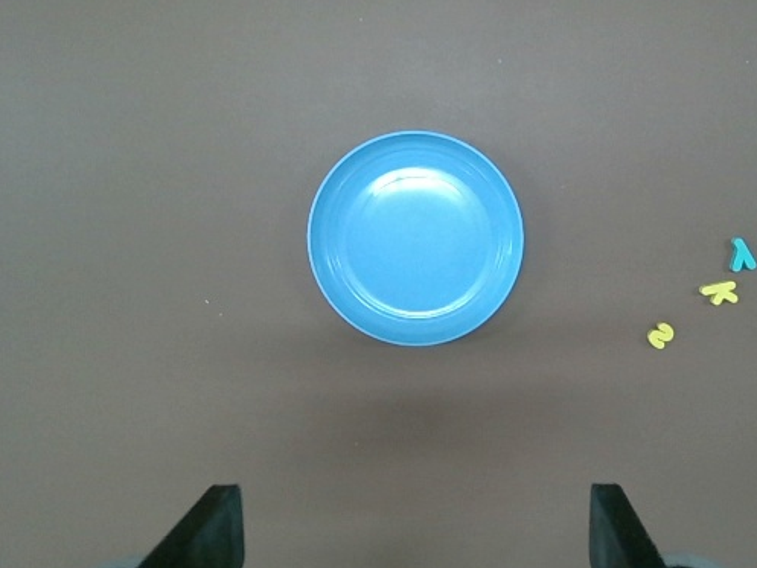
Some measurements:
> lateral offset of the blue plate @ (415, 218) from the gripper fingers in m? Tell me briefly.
For the blue plate @ (415, 218): 0.028 m to the left.
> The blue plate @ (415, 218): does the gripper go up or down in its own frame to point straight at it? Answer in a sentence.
In gripper coordinates, the vertical direction toward the blue plate @ (415, 218) is up.
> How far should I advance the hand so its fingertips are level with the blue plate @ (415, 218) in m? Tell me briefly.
0.400 m from the fingertips.
